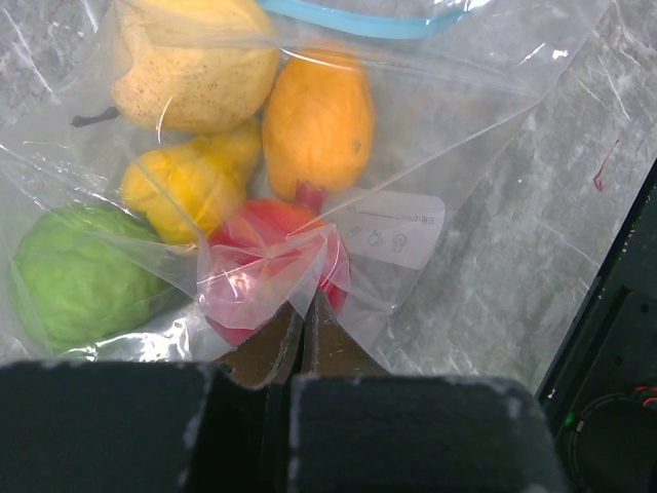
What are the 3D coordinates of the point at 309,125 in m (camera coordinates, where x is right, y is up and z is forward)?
(-0.009, 0.063, 0.204)

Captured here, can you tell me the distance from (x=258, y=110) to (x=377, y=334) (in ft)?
0.50

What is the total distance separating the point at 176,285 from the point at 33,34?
0.19 metres

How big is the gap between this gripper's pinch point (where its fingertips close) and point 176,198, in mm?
95

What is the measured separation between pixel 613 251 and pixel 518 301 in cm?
8.0

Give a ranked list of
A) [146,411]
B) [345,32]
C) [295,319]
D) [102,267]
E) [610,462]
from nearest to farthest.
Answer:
[146,411] < [295,319] < [102,267] < [610,462] < [345,32]

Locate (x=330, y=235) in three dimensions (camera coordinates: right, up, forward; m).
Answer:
(0.001, 0.006, 0.185)

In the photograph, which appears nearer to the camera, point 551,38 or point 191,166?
point 191,166

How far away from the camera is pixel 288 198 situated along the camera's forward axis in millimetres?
220

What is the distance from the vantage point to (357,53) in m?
0.27

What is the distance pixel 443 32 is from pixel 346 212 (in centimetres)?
14.7

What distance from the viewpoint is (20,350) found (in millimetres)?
236

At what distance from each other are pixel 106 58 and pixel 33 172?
84 millimetres

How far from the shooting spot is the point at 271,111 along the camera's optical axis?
21.6 centimetres

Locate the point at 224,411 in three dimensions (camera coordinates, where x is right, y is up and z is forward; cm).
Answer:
(-1.1, -1.7, 4.2)

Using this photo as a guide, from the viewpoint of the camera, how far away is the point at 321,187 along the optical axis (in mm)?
218

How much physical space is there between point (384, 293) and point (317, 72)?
0.448ft

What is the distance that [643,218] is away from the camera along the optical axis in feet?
0.93

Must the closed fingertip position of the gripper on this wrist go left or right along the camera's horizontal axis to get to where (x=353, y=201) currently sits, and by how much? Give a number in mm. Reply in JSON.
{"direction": "right", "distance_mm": 22}

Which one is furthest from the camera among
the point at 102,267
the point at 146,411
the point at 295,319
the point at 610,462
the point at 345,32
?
the point at 345,32

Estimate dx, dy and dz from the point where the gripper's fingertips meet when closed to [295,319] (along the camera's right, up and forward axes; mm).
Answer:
(-3, -2, -40)

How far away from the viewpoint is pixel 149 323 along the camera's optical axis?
0.23 meters

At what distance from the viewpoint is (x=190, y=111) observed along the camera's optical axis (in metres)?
0.20

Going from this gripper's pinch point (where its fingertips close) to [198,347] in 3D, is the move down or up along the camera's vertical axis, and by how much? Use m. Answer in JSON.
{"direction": "down", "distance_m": 0.042}

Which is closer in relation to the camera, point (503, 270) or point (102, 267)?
point (102, 267)

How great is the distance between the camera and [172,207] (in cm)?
20.0

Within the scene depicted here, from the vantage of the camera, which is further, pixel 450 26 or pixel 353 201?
pixel 450 26
